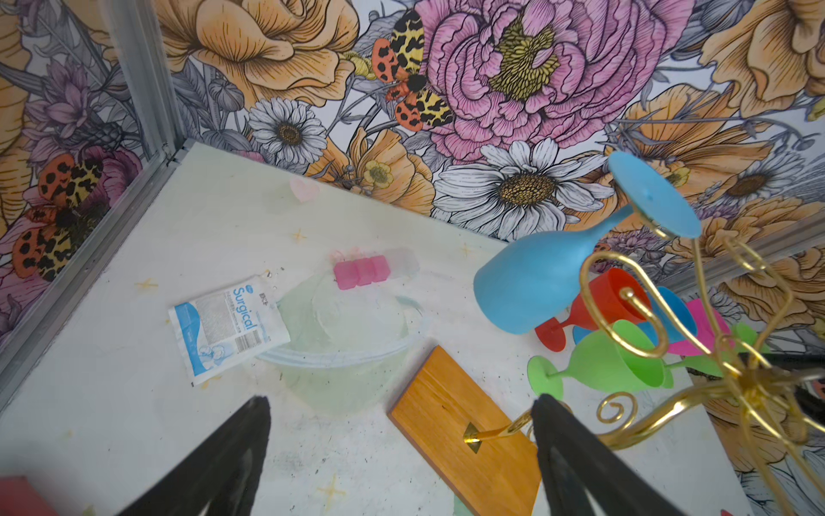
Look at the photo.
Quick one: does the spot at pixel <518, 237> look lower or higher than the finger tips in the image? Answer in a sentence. In the image, the spot at pixel <518, 237> appears higher than the finger tips.
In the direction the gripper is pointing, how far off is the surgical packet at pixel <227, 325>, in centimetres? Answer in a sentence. The forward offset of the surgical packet at pixel <227, 325> from the gripper's fingertips along the gripper's axis is 22.2cm.
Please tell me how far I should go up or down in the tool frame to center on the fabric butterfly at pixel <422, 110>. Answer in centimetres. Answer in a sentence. The gripper's vertical error to the fabric butterfly at pixel <422, 110>, expressed in its own frame, is 6.5cm up.
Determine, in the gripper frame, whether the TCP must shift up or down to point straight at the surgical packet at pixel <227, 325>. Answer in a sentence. In the gripper's frame, the vertical direction toward the surgical packet at pixel <227, 325> is down.
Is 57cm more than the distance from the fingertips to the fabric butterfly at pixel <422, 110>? Yep.
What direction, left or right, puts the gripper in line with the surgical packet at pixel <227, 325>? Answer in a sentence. In this image, the surgical packet at pixel <227, 325> sits on the gripper's left.
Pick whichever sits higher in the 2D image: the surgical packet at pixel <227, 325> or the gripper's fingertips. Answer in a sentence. The surgical packet at pixel <227, 325> is higher in the 2D image.
